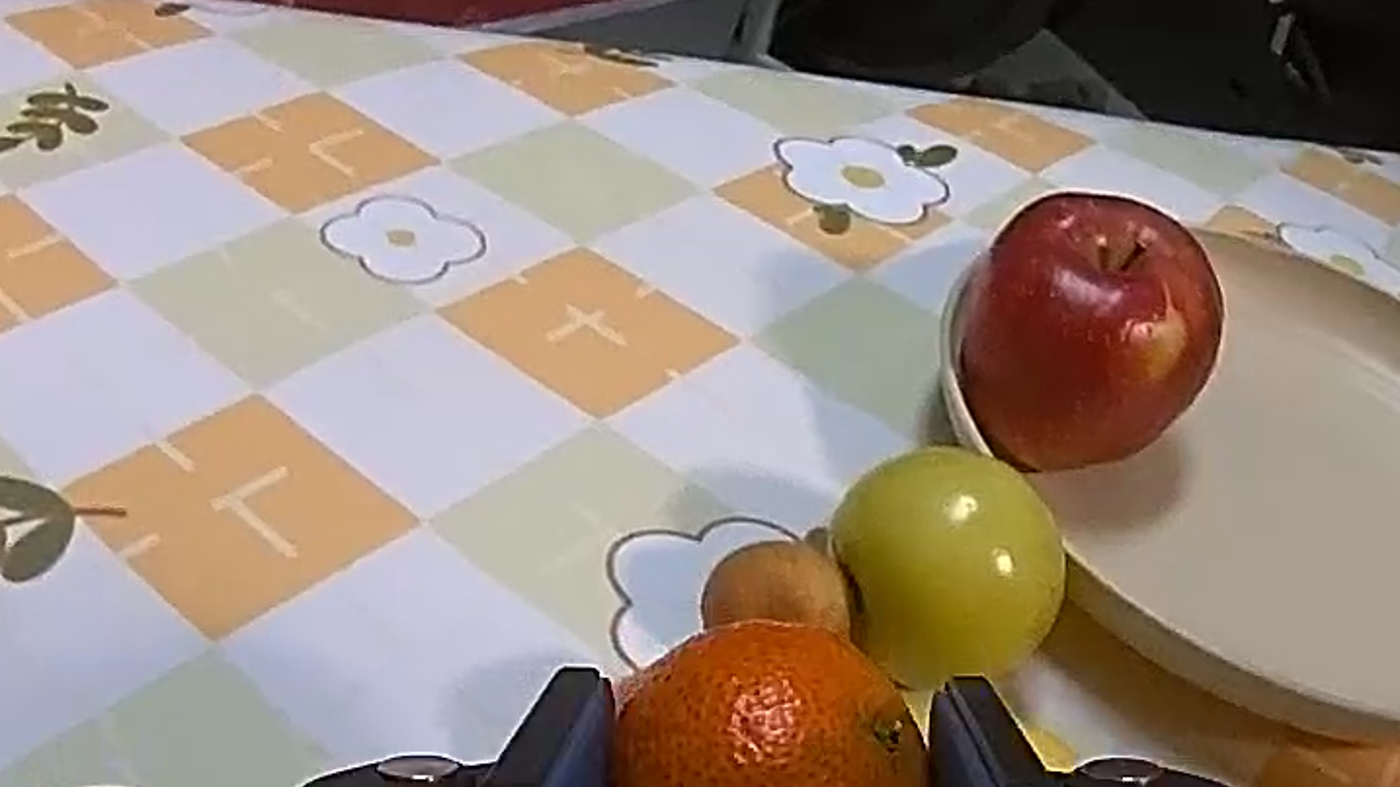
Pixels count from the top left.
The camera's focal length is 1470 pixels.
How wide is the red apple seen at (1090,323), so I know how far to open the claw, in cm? 6.0 centimeters
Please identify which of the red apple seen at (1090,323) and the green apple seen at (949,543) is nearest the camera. the green apple
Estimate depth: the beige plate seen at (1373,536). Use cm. 35.5 centimeters
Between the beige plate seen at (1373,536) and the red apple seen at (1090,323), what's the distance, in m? 0.110 meters
